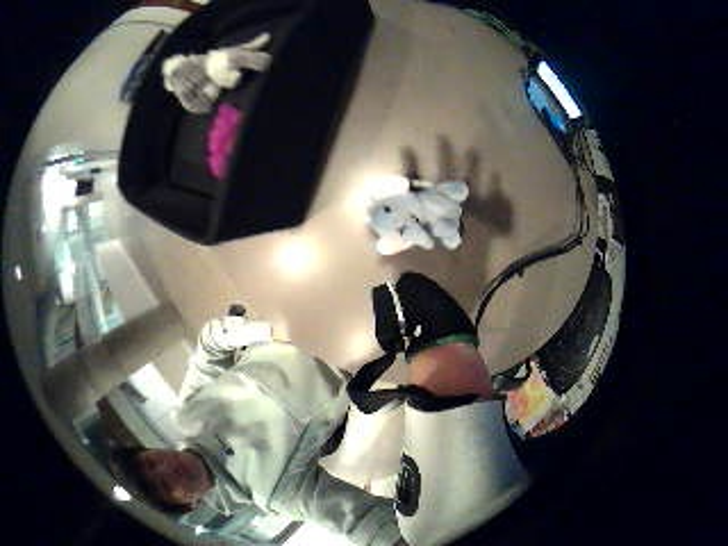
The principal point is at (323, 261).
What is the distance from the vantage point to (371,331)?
239mm

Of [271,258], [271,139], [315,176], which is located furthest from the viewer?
[271,258]

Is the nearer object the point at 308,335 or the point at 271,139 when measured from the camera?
the point at 271,139

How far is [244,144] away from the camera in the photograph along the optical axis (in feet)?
0.277

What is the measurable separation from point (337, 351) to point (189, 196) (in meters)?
0.343

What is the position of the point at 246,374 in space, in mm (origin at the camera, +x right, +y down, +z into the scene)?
(-208, 310, 404)

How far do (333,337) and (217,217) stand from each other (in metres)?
0.241

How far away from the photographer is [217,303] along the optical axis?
1575mm

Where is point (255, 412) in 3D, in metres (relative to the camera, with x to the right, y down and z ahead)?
(-0.158, 0.358, 0.313)

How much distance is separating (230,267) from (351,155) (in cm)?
26.8

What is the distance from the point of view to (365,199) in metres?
0.194

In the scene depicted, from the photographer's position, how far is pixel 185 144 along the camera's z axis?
0.247 meters

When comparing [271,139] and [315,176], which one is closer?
[271,139]

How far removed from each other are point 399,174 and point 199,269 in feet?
6.226

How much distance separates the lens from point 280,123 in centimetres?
10.3

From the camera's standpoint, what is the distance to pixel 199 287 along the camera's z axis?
1625mm

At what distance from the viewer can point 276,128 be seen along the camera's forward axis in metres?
0.102

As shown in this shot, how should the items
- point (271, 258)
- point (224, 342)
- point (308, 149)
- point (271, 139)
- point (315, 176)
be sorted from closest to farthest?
point (271, 139), point (308, 149), point (315, 176), point (271, 258), point (224, 342)

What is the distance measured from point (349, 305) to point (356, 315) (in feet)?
0.056

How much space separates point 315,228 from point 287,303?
0.429ft

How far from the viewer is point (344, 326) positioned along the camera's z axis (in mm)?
252

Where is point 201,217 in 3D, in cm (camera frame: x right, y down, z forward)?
(-13.0, -4.7, 16.1)

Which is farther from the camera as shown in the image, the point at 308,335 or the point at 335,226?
the point at 308,335
